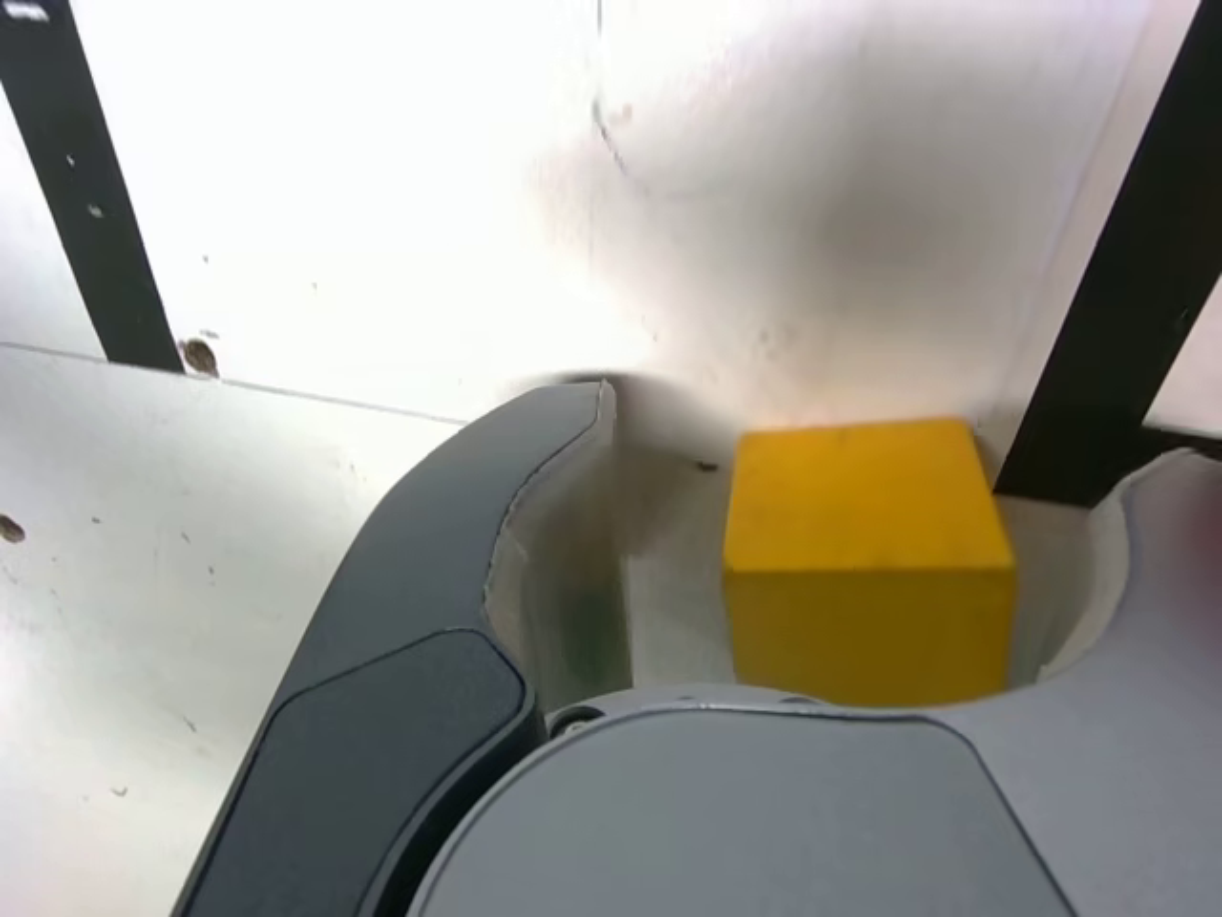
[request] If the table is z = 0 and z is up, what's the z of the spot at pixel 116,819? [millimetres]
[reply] 0 millimetres.
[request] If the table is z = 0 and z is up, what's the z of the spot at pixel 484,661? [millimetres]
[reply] 78 millimetres.
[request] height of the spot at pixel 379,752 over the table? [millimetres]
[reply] 89 millimetres.
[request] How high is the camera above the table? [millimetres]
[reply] 124 millimetres.
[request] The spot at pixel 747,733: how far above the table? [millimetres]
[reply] 84 millimetres.
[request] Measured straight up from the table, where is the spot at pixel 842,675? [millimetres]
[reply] 41 millimetres.
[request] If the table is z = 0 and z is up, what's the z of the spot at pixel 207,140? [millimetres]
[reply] 0 millimetres.
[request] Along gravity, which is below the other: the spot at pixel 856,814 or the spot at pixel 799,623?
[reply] The spot at pixel 799,623.
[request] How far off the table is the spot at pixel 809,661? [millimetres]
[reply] 40 millimetres.
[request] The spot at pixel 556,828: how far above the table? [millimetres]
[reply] 94 millimetres.
